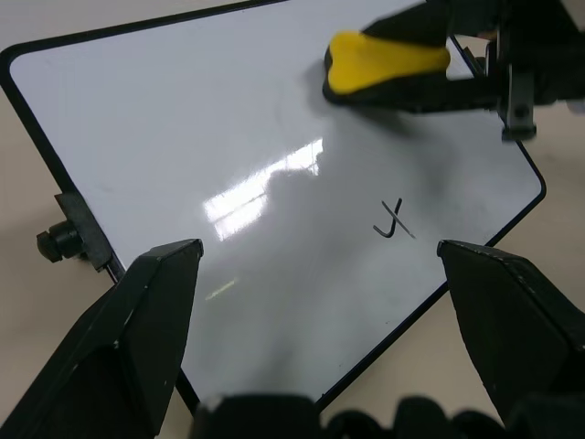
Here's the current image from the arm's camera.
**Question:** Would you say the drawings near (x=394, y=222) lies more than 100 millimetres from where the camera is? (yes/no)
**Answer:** Yes.

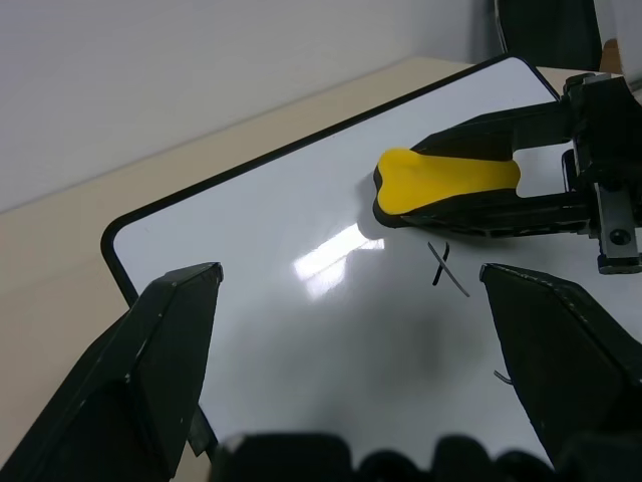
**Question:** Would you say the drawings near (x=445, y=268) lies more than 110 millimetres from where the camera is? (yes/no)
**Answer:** Yes.

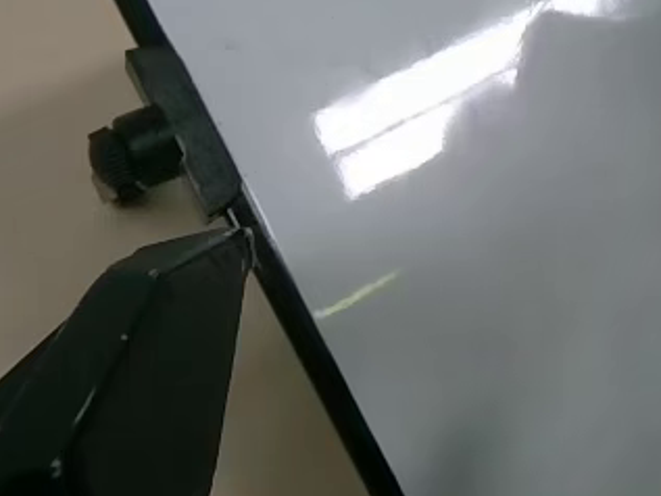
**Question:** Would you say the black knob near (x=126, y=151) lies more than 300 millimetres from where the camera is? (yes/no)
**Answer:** No.

